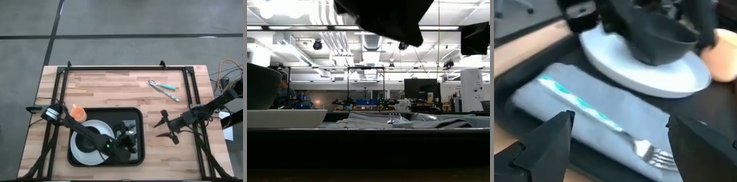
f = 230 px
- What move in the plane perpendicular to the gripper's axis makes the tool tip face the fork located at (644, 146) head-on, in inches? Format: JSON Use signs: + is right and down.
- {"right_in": 1.5, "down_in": 4.3}
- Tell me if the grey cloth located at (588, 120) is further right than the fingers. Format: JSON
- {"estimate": false}
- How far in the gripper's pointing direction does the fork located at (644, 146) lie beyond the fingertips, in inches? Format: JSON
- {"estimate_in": 5.2}
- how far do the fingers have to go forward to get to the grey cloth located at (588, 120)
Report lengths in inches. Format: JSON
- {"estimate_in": 5.7}
